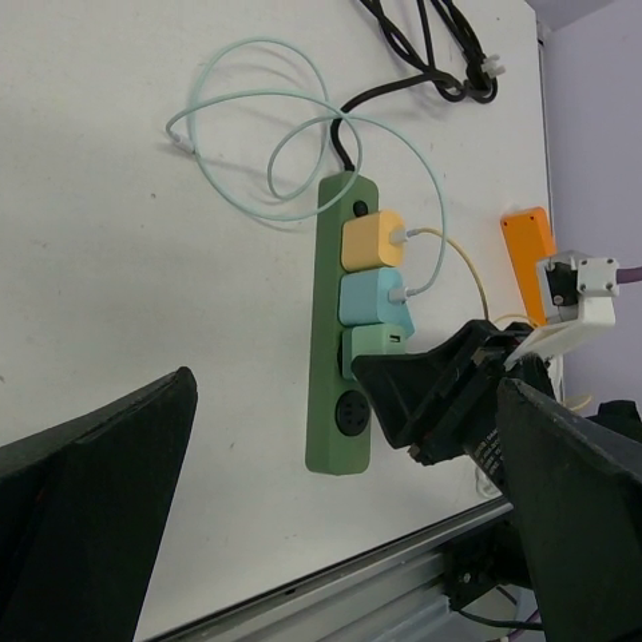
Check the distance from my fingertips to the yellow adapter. Approx. 25.8 cm
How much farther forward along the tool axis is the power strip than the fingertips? Approx. 12.5 cm
